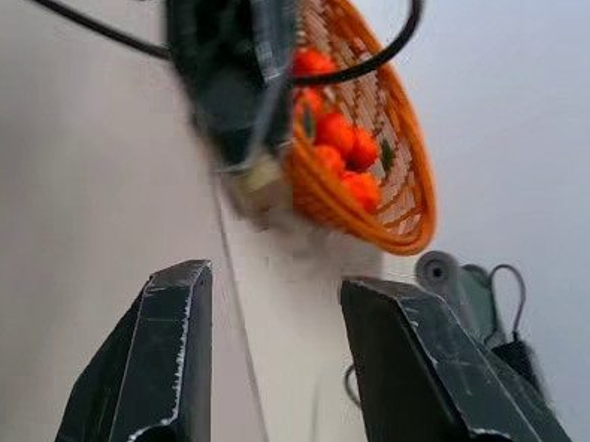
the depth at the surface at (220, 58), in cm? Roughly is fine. 11cm.
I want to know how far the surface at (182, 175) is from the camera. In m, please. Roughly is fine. 0.39m.
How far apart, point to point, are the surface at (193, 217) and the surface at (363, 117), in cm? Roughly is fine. 28cm.
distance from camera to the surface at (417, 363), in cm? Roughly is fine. 7cm.
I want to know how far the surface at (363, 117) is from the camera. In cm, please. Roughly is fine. 61cm.
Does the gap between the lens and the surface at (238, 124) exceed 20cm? No.
